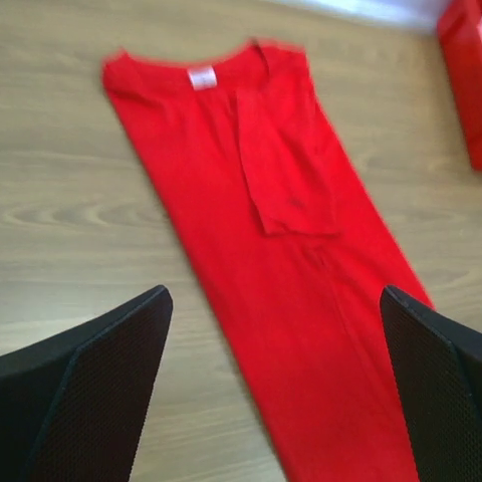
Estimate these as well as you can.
With the white label fixed, is moving the gripper to the right what it would take to align them? Yes or no?
No.
Which way along the image's horizontal axis does the white label need to go to meet the red cloth at [292, 251]? Reply with left or right.
Right.
Looking at the picture, is the red cloth at [292, 251] down or up from the white label? Just say which.
Down.
